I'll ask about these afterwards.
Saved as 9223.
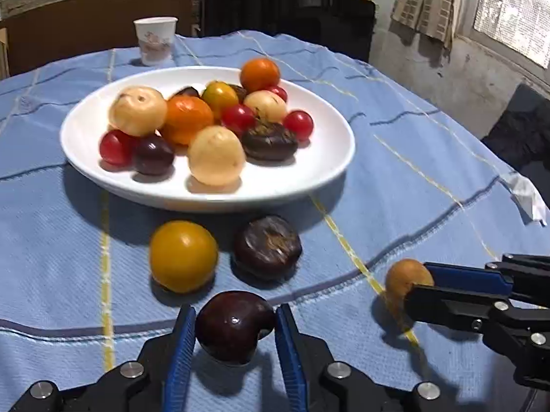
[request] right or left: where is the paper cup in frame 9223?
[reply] left
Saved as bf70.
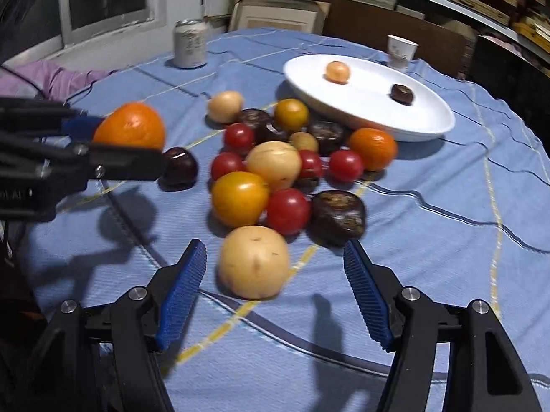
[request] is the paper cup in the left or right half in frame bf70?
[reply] right
